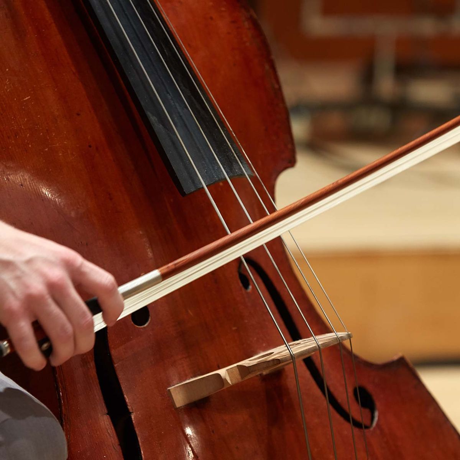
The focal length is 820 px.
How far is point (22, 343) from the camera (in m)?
0.40
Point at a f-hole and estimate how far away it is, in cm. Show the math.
Location: (308, 361)
Opposite edges: (245, 257), (368, 428)
Span in pixels = √((368 − 245)² + (428 − 257)²) = 211 px
Real span ≈ 14.3 cm
Distance = focal length × real span ÷ span in pixels = 820 × 14.3 ÷ 211 = 55.6 cm
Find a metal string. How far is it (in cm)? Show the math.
Location: (283, 239)
Opposite edges: (157, 1), (366, 452)
Span in pixels = √((366 − 157)² + (452 − 1)²) = 497 px
Real span ≈ 34.2 cm
Distance = focal length × real span ÷ span in pixels = 820 × 34.2 ÷ 497 = 56.4 cm
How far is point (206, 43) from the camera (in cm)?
63.5
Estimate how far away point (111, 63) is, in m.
0.55
